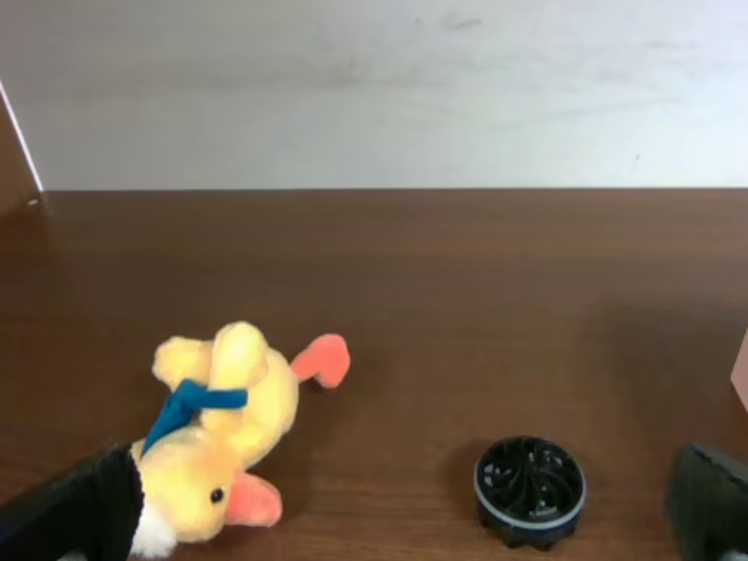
> How far to the side of the end effector does the black ridged disc @ x=531, y=487 lie? (in cm)
5.9 centimetres to the right
> Left of the end effector or right of it, where's the yellow plush duck @ x=214, y=432?
Left
> Along the approach direction, how far is the black ridged disc @ x=531, y=487 past the fingertips? (in cm)
12.2 centimetres
> What is the remaining forward travel for the fingers to reach the yellow plush duck @ x=214, y=432? (in cm)
13.7 centimetres
> quick one: wrist camera frame, up or down for the fingers to point at the black ridged disc @ x=531, y=487
Down
